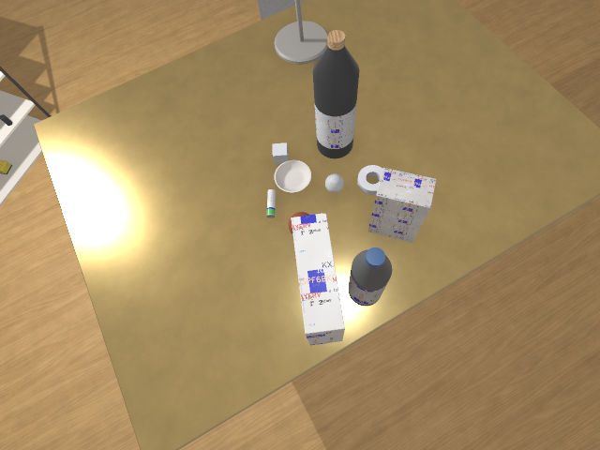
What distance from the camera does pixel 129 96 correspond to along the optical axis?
1056 mm

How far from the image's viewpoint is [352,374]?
4.694ft

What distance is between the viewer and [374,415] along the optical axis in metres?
1.37

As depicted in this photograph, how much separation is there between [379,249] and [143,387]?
0.53m

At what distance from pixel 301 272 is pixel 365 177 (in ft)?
1.08

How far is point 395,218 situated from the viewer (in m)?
0.75

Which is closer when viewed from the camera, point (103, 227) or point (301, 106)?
point (103, 227)

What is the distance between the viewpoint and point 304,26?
1.09m

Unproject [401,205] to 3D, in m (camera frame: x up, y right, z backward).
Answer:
(0.035, 0.183, -0.698)

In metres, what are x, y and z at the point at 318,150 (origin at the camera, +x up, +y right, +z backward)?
(0.181, 0.044, -0.942)

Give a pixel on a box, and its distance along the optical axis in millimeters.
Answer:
(401, 204), 694 millimeters

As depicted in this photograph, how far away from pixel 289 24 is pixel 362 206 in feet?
1.95

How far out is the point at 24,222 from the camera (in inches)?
70.57

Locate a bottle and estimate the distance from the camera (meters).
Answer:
[368,276], 0.633 meters

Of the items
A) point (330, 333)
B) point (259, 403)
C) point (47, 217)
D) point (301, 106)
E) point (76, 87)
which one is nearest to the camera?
point (330, 333)

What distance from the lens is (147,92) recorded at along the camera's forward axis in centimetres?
105.7

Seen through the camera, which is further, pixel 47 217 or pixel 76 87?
pixel 76 87

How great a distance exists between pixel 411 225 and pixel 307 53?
57.8 cm

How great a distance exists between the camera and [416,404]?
1376mm

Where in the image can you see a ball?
[334,183]
